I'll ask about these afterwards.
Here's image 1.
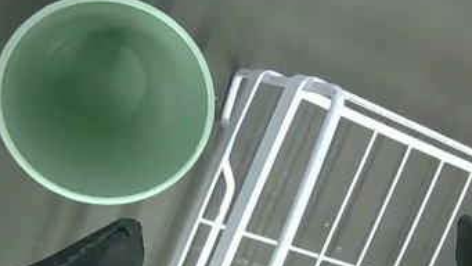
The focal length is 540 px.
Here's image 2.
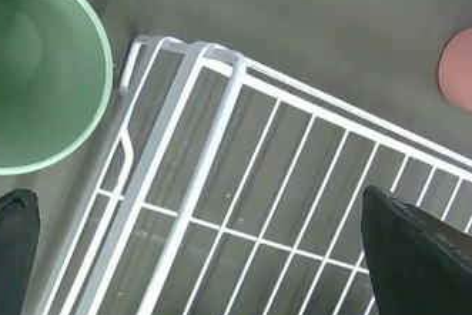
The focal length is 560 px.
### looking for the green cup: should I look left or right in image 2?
Left

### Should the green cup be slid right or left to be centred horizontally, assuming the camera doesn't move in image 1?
Right

